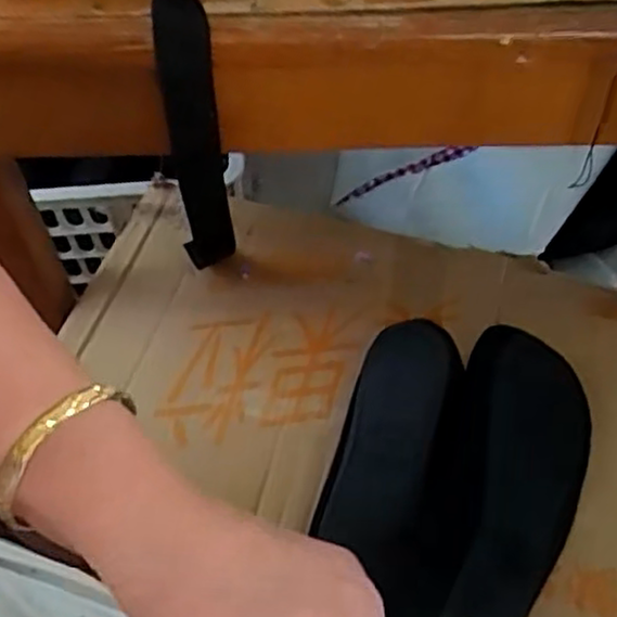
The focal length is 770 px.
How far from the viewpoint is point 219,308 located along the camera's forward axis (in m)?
0.64

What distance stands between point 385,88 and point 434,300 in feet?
0.74

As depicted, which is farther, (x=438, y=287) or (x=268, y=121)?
(x=438, y=287)

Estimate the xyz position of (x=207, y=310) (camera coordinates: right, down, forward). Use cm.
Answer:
(-8.4, 0.1, 64.4)

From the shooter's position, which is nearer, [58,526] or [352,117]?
[58,526]

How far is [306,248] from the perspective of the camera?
0.68 meters

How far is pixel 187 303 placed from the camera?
65.1 centimetres

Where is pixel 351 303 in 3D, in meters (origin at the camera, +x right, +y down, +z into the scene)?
(0.036, -0.005, 0.638)

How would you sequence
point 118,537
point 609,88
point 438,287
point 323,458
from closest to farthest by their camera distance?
point 118,537, point 609,88, point 323,458, point 438,287

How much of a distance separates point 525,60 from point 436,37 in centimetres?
5.8

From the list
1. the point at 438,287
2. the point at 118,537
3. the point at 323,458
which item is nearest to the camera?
the point at 118,537

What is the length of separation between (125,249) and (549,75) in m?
0.41

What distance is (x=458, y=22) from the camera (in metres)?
0.42

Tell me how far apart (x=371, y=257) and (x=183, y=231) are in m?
0.17

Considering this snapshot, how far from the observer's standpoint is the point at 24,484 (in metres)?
0.27

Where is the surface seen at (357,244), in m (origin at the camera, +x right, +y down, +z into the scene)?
(0.043, -0.057, 0.678)

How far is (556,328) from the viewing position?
61.7cm

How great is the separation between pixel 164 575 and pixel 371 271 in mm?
439

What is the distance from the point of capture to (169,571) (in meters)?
0.25

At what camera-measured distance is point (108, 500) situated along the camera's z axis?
254mm

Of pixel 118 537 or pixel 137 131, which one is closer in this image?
pixel 118 537

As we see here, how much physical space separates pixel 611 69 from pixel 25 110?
1.176 feet

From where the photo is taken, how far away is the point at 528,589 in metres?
0.49
